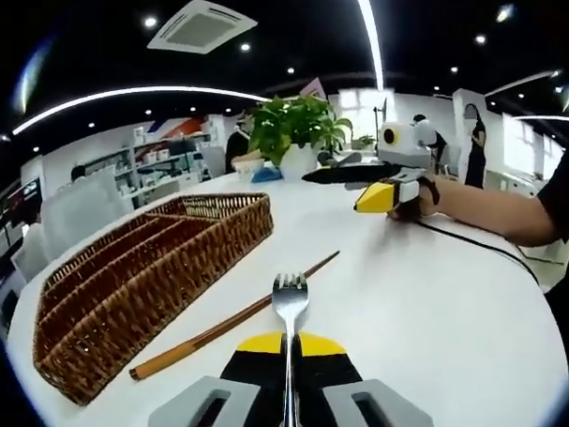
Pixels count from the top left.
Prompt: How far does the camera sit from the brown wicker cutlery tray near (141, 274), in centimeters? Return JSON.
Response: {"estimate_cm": 11.6}

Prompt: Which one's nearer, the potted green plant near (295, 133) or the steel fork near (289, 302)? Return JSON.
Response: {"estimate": "steel fork"}

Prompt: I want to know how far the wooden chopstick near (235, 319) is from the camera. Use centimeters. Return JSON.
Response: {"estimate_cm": 13.2}

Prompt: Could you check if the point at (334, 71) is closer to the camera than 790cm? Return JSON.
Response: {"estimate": true}

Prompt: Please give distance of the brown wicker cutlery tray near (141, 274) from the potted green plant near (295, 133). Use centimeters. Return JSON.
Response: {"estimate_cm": 58.9}

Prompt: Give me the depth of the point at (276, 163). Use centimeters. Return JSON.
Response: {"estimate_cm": 66.4}

